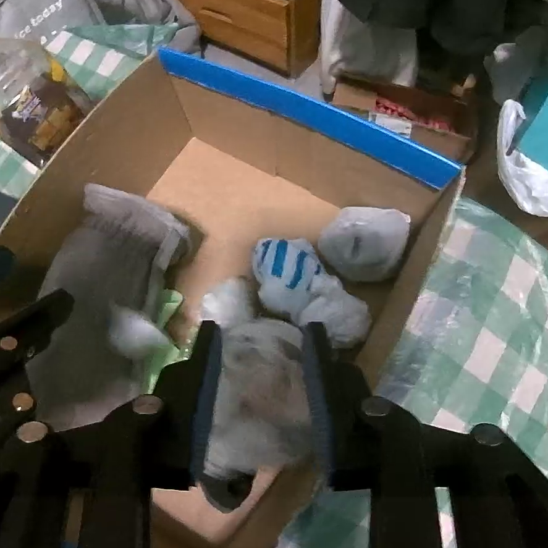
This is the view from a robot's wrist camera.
**Question:** Would it be wrong to say the long grey sock seen at (103,272) is in the left half of the picture?
**Answer:** No.

**Question:** From the camera's view, the long grey sock seen at (103,272) is on which side of the grey rolled sock seen at (360,242): right or left?
**Answer:** Left.

**Question:** Turning the photo upside down by spinning it 180 degrees, on which side would the box seen at (130,117) appear, right or left?
**Answer:** Right.

